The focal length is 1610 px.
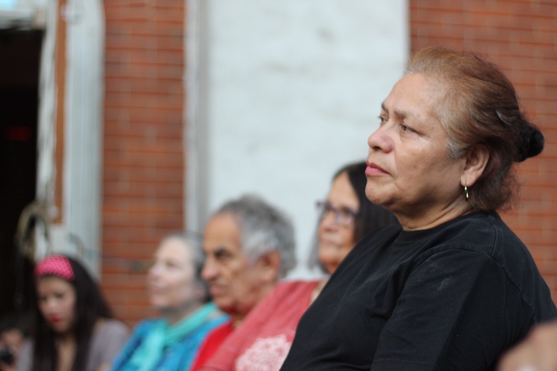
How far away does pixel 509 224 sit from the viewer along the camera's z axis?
9.26 metres

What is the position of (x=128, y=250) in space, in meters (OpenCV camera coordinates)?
(-0.84, 0.36, 9.02)

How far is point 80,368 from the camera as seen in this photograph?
808cm

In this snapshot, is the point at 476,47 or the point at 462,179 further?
the point at 476,47

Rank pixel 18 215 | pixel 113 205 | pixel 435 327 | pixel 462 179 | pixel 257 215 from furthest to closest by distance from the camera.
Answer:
pixel 18 215, pixel 113 205, pixel 257 215, pixel 462 179, pixel 435 327

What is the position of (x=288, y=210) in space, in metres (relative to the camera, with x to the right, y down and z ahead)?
(0.04, 0.10, 6.64)

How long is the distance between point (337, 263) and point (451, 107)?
169cm

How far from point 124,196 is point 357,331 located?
602 centimetres

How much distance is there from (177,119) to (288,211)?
2715mm

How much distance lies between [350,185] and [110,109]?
4.34 metres

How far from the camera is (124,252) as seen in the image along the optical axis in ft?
29.6

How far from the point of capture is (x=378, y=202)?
3396 millimetres

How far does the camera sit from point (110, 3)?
917 centimetres

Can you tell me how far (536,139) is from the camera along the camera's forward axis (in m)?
3.48

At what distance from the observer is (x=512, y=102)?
10.9ft

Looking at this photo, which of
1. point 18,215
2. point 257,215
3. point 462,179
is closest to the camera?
point 462,179

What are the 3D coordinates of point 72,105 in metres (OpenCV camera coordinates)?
(-1.17, -0.45, 9.10)

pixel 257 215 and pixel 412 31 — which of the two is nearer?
pixel 257 215

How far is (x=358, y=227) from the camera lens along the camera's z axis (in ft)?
16.0

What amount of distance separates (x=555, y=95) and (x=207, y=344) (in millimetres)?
4039

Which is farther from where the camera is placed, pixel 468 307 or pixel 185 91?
pixel 185 91

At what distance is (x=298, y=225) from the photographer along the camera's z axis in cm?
666

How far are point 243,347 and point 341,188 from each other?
58 centimetres
